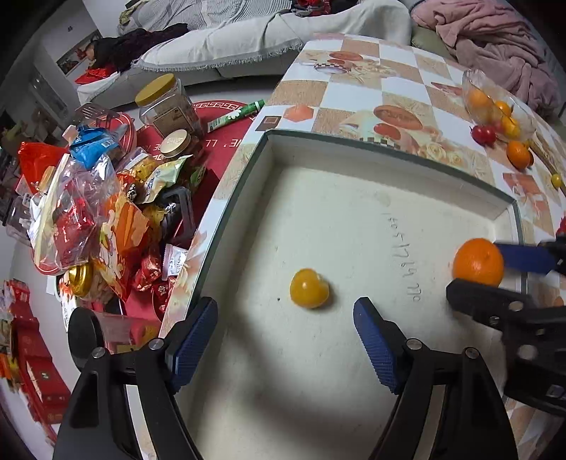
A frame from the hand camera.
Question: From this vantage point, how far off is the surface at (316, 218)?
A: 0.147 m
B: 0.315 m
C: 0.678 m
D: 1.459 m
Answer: A

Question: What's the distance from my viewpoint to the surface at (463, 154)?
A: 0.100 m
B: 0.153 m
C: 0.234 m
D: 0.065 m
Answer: B

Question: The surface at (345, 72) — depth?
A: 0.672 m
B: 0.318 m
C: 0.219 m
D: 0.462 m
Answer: C

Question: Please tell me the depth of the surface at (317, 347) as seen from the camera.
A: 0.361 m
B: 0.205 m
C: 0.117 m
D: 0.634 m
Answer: C

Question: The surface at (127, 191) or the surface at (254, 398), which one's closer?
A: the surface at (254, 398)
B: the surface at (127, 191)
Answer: A

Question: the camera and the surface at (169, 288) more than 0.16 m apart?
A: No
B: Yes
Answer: B

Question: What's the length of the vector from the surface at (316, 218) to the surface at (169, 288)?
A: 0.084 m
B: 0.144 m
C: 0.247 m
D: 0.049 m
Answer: C

